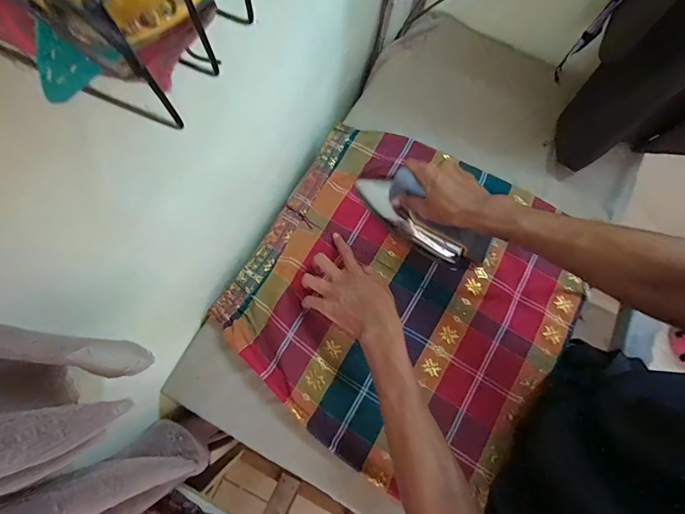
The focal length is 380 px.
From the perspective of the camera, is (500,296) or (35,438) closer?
(35,438)

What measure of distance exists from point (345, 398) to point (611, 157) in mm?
586

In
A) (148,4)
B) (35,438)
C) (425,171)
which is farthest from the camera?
(425,171)

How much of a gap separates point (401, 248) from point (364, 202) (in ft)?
0.309

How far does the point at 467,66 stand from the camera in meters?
0.677

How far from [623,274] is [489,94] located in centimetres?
44.0

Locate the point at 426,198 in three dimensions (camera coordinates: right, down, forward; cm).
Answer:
(11.3, -7.8, 51.4)

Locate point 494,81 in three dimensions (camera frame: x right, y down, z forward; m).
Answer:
(0.262, -0.302, 0.668)

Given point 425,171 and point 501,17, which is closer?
point 425,171

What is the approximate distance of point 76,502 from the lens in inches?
10.58

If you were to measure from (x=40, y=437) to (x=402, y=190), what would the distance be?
0.458m

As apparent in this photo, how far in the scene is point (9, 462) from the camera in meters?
0.187

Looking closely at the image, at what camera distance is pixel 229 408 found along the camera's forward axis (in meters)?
0.512

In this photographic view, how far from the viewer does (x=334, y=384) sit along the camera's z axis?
0.527 metres

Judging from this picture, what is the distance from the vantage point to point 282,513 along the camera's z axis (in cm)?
107.7

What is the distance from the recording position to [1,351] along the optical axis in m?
0.204

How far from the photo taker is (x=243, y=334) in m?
0.524

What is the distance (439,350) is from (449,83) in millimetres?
460

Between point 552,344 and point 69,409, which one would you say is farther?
point 552,344

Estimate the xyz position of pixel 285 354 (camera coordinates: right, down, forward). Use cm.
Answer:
(-8.1, 13.8, 52.6)

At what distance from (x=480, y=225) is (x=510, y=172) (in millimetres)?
267

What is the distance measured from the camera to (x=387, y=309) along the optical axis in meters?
0.471

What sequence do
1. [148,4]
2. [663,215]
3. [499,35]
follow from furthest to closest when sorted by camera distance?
[663,215], [499,35], [148,4]
